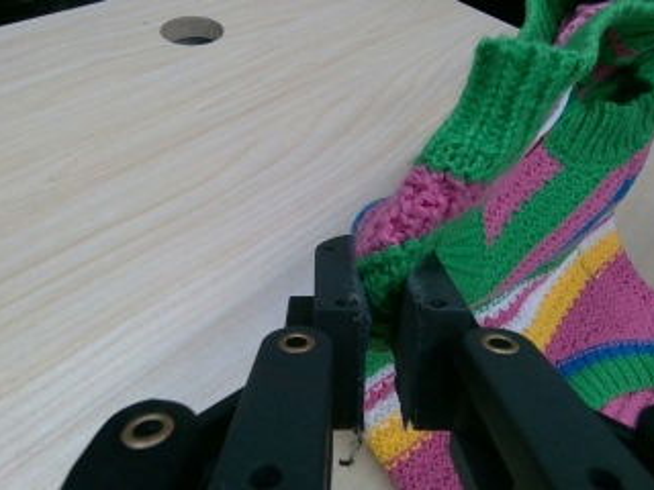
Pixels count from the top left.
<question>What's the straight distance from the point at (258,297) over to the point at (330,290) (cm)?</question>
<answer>I'd say 12.7 cm.</answer>
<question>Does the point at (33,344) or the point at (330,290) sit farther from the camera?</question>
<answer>The point at (33,344).</answer>
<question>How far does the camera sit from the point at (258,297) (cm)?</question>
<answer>Its depth is about 20.8 cm.</answer>
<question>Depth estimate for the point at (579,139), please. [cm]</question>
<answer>Maybe 16.3 cm.</answer>
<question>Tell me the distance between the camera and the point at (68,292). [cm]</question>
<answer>Around 20.1 cm.</answer>
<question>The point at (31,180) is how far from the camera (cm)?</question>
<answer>About 24.0 cm from the camera.</answer>
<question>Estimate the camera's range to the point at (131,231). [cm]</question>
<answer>Roughly 22.5 cm.</answer>
